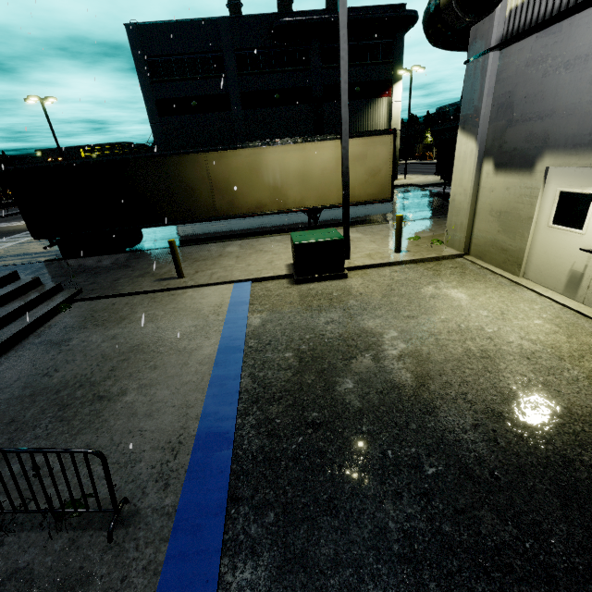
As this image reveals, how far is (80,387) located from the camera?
16.1ft

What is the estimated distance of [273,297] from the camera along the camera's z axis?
7.59 meters

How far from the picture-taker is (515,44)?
21.4ft

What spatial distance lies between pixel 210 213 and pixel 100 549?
11570mm

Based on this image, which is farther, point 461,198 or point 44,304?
point 461,198

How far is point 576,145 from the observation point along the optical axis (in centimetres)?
552

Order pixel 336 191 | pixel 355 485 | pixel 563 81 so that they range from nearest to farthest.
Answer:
pixel 355 485 < pixel 563 81 < pixel 336 191

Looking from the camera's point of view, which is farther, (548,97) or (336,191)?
(336,191)

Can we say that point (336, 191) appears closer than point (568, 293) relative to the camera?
No

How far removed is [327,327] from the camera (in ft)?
19.7

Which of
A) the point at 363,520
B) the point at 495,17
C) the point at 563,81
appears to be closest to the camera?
the point at 363,520

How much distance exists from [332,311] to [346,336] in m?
1.07

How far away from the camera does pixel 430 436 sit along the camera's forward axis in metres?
3.54

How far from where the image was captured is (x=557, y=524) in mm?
2631

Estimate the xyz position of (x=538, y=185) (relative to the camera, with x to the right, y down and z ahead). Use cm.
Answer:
(524, -238, 638)

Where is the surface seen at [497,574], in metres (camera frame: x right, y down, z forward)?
(1.60, 2.22, 2.36)

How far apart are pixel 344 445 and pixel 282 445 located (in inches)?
29.5

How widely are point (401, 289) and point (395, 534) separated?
545 cm

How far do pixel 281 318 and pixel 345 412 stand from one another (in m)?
2.92

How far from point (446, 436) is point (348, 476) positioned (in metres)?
1.30

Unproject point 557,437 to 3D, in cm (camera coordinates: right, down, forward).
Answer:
(299, 161, 339)

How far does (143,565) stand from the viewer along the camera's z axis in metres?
2.59

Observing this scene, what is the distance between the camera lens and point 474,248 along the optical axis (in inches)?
343
